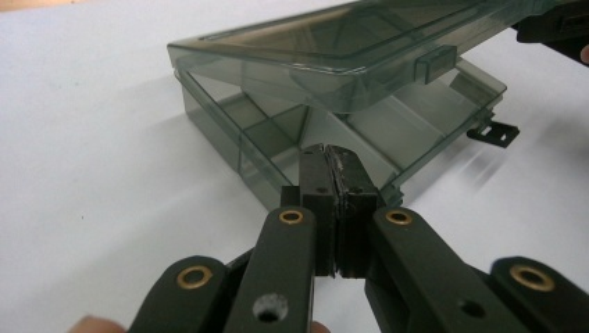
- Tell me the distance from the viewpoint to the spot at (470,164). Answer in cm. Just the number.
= 22.7
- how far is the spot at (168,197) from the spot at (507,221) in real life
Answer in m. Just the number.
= 0.214
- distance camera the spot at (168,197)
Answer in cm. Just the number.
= 16.3
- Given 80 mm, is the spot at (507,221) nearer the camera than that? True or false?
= false
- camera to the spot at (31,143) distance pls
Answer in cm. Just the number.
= 16.8
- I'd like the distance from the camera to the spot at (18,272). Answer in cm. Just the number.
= 12.9
